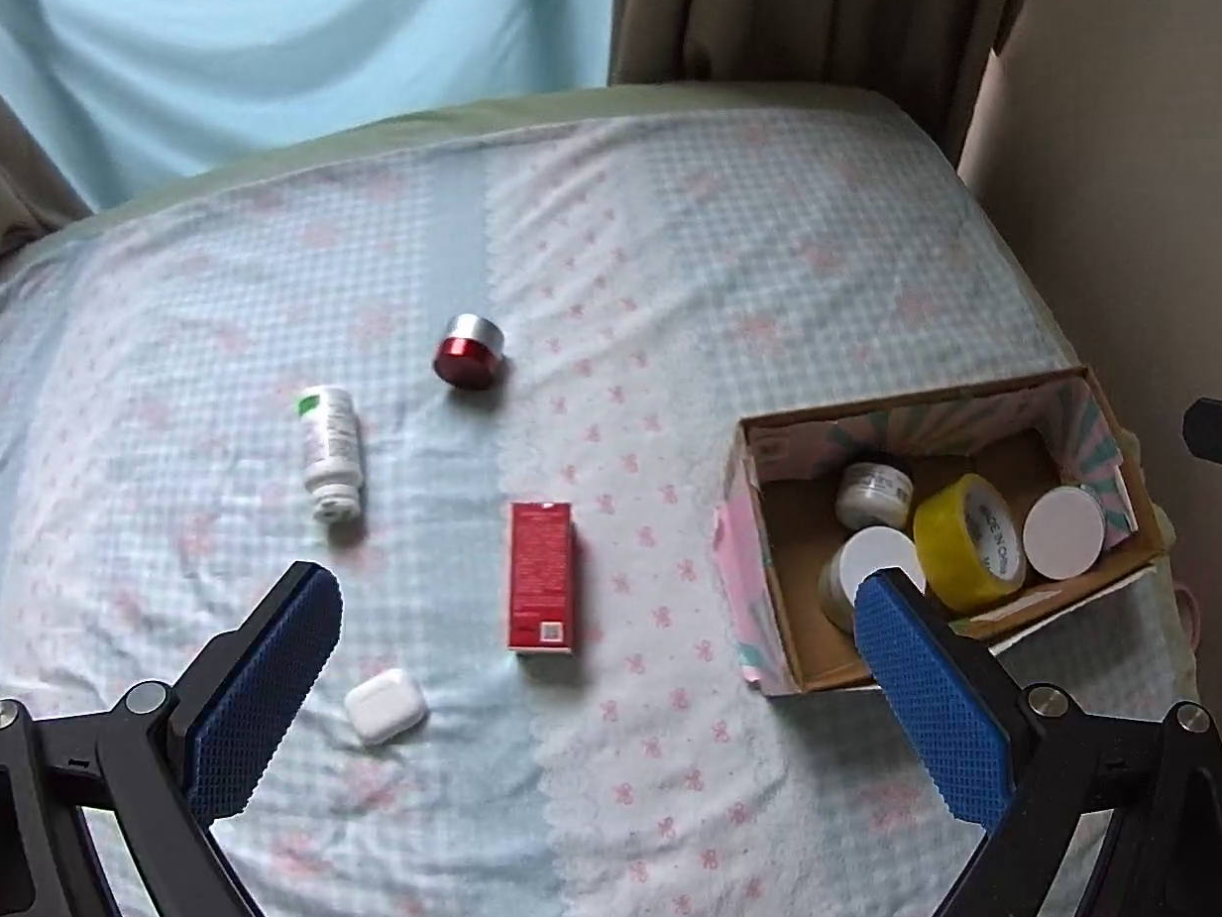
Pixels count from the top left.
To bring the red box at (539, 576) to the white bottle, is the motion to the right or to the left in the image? left
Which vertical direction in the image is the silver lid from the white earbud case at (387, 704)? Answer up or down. up
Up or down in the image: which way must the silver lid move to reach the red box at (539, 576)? down
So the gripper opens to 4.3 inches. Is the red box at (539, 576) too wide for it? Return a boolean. False
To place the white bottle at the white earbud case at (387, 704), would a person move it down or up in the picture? down
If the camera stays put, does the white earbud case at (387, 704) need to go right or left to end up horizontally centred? right
